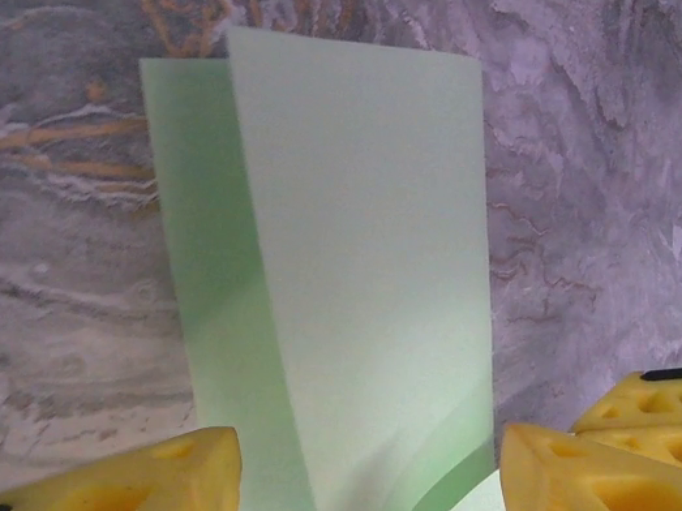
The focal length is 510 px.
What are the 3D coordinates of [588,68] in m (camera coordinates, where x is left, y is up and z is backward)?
(-0.096, 0.072, -0.193)

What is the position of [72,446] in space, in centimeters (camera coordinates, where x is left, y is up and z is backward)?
(4.6, -3.3, -8.8)

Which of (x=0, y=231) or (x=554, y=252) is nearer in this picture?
(x=0, y=231)

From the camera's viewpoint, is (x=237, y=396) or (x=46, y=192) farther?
(x=237, y=396)

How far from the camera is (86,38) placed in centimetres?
7.8

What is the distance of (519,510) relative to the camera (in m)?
0.082

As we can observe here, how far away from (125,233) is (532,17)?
0.141 m

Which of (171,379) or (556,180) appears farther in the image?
(556,180)

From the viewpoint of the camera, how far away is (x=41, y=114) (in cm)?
7.6

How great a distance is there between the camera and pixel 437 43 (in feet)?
0.432

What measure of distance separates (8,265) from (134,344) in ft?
0.081

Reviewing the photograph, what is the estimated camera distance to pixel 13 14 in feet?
0.236

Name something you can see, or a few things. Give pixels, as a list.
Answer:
- paper [368,287]

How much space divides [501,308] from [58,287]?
143mm

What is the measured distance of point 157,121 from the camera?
0.088m

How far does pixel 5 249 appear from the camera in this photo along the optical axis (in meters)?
0.077

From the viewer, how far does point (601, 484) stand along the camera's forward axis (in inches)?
2.65
